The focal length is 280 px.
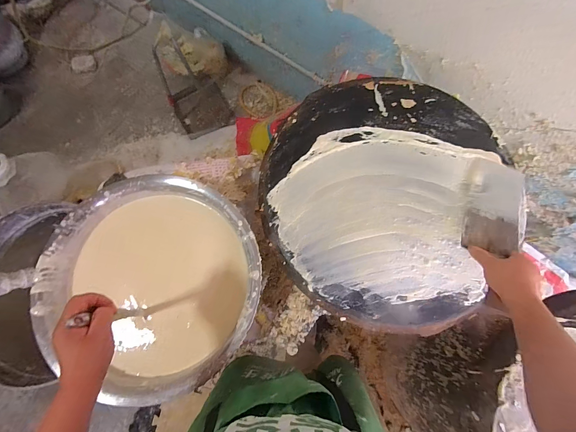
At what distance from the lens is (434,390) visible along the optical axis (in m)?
0.834

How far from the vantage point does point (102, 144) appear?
1562 millimetres

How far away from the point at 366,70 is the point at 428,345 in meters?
1.010

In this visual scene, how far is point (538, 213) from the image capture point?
1121 mm

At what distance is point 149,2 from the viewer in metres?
1.576

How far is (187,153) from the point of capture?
5.074 ft

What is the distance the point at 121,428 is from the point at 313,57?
5.815ft

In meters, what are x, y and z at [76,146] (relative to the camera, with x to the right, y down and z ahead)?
(-1.167, -0.385, 1.556)

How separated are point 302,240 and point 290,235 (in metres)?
0.029

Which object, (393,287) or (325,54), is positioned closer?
(393,287)

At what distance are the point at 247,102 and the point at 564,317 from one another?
1.554 m

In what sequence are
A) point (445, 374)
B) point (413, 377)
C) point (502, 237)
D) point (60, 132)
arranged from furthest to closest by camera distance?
point (60, 132), point (413, 377), point (445, 374), point (502, 237)

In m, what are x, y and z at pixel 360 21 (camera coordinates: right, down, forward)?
(0.244, -0.653, 0.944)

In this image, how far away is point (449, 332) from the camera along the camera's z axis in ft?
2.891

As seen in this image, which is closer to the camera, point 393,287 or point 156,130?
point 393,287

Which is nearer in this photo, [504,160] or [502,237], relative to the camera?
[502,237]

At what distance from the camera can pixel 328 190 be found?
2.123 feet

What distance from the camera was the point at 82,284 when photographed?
0.658 meters

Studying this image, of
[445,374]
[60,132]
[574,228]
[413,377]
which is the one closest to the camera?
[445,374]

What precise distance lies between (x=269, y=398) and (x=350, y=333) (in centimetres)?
88.9

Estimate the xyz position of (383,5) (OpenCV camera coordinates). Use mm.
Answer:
(290, -637, 854)

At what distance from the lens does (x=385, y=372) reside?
4.126ft

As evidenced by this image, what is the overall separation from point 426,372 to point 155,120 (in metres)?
1.773
